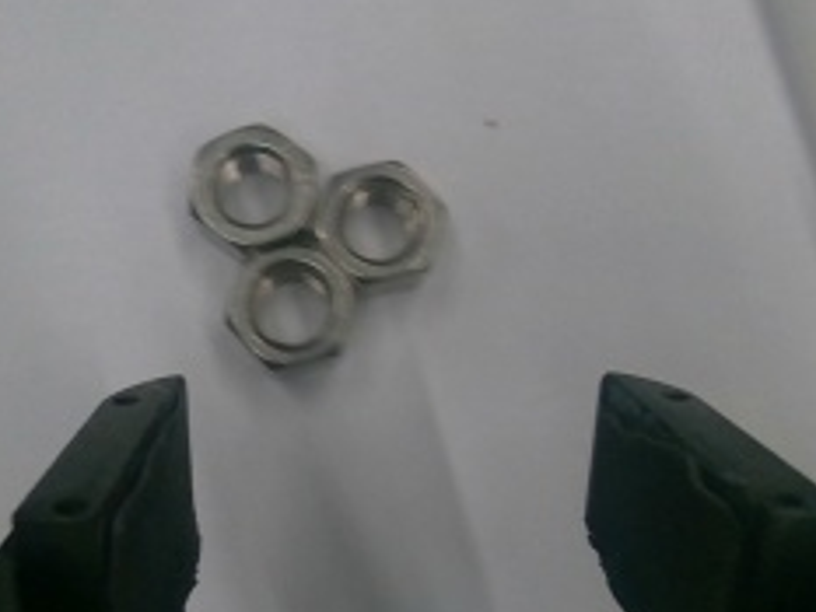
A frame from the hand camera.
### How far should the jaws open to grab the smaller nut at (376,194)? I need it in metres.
0.021 metres

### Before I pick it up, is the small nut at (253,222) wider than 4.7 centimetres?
no

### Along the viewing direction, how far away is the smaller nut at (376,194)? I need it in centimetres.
13.9 centimetres

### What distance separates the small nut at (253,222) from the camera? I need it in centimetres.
14.1 centimetres

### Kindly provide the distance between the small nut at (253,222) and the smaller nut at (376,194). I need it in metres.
0.023 metres

